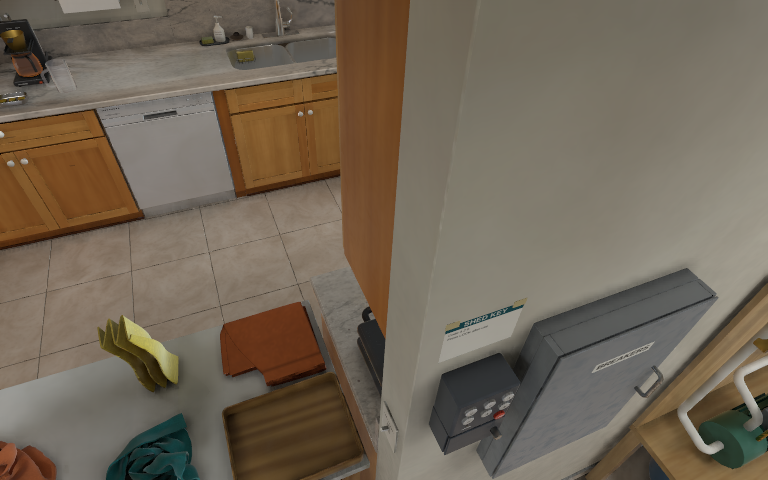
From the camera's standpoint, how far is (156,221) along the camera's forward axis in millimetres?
3178

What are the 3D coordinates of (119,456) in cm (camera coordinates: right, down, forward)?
(-72.7, 59.5, 129.1)

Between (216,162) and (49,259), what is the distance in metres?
1.17

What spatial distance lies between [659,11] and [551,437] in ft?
3.10

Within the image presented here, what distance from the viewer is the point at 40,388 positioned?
1.46 metres

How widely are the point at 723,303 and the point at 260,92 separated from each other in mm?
2538

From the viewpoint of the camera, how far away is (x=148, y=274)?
285.0cm

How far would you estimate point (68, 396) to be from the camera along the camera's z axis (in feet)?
4.74

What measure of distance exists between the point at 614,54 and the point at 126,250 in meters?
3.15

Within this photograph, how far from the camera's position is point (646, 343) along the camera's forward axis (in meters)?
0.88

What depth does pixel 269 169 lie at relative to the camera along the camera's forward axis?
324.0 cm

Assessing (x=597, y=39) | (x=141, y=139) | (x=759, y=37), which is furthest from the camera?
(x=141, y=139)

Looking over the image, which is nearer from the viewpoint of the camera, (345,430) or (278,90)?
(345,430)

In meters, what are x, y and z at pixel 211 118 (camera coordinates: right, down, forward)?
(-1.038, -0.731, 2.827)

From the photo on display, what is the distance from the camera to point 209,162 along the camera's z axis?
9.904 feet

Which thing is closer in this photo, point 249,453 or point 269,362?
point 249,453

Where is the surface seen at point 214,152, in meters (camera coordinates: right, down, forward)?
(-1.076, -0.556, 2.985)

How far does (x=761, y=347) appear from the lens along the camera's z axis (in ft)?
4.18

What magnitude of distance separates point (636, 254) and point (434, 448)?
1.993 feet

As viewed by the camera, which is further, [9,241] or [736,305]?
[9,241]

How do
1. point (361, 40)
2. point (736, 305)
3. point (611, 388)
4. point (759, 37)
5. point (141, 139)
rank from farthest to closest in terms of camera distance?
point (141, 139) → point (736, 305) → point (611, 388) → point (361, 40) → point (759, 37)

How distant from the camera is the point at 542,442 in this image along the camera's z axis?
3.576ft

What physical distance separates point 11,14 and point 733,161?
344.4 cm
